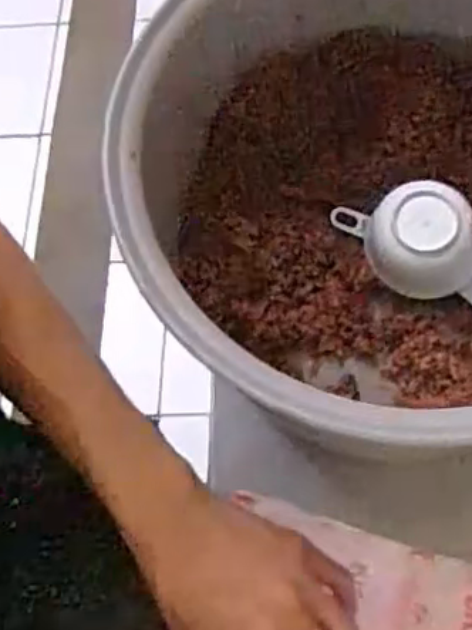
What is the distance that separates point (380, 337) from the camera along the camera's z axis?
0.63 metres

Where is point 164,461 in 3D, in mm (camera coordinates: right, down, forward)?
(-40, 80, 484)

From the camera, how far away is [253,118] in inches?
23.77

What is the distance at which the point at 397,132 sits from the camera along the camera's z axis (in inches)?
24.57

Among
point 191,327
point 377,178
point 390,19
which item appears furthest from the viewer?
point 377,178

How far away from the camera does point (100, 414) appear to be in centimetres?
47.8

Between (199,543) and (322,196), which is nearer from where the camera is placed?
(199,543)

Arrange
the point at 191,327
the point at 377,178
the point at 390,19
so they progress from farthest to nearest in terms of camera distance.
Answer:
the point at 377,178 > the point at 390,19 > the point at 191,327

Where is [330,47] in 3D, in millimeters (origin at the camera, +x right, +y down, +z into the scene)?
(70, -199, 586)

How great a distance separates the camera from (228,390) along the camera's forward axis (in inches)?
23.77

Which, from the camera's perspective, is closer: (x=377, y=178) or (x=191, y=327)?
(x=191, y=327)

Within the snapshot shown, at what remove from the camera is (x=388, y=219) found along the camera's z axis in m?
0.59

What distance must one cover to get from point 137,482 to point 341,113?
12.38 inches

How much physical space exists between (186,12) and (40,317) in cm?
21.2

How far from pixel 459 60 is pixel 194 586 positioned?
401 mm

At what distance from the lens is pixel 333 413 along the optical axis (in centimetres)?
41.3

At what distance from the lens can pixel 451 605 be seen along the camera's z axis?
58.6 cm

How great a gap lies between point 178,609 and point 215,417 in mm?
163

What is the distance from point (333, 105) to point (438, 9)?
0.352ft

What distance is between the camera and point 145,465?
18.93 inches

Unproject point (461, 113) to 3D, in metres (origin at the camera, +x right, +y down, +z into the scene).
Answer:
(0.175, -0.156, 0.608)

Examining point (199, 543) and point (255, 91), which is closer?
point (199, 543)

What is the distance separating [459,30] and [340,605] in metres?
0.39
